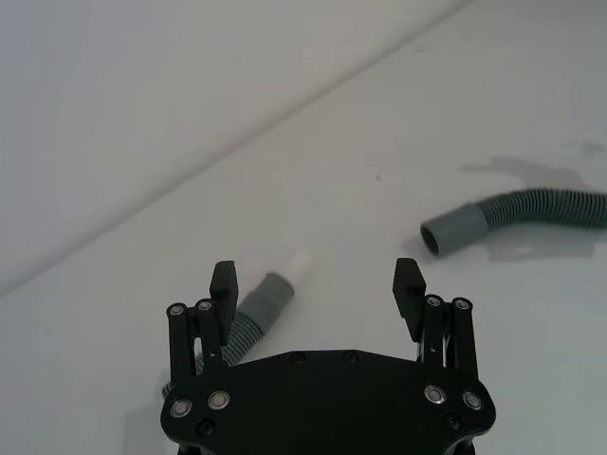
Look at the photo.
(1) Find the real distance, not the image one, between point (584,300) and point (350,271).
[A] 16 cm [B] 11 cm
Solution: A
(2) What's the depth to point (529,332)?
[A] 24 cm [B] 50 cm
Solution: A
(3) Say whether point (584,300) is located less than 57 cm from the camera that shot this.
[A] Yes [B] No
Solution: A
